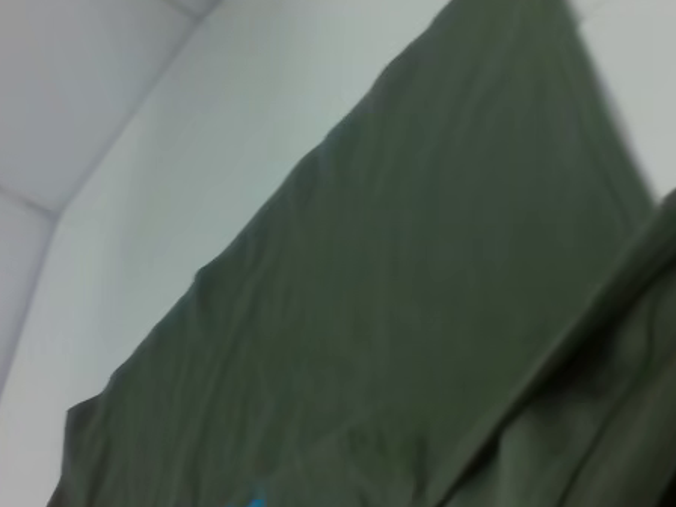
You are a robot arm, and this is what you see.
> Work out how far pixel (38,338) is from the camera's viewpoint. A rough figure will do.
1041 millimetres
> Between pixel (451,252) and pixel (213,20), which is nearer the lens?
pixel (451,252)
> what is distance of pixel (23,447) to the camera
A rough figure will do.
875 millimetres
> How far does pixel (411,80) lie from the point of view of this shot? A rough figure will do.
485 millimetres
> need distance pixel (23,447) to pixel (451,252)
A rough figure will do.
630 millimetres
